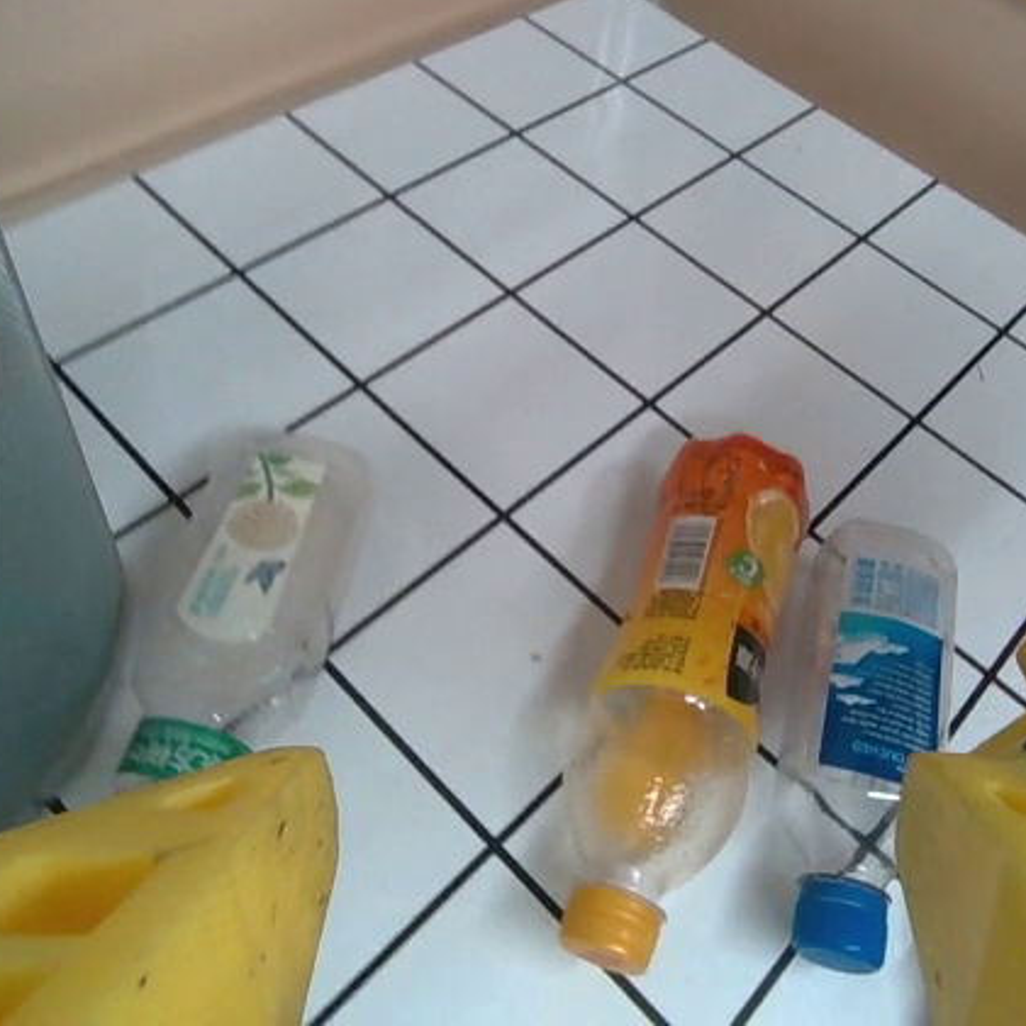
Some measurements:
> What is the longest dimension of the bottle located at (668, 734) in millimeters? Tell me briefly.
I make the bottle located at (668, 734) about 199 millimeters.
